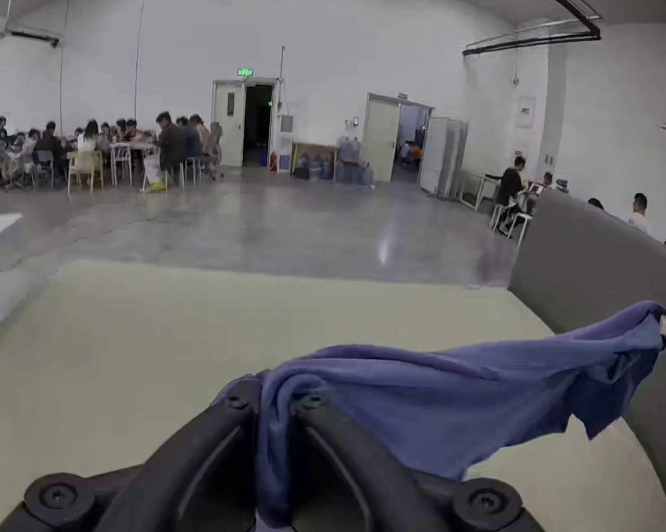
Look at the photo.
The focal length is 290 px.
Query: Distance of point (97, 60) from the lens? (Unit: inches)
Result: About 165.1 in
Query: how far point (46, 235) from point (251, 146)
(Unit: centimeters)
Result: About 544.6 cm
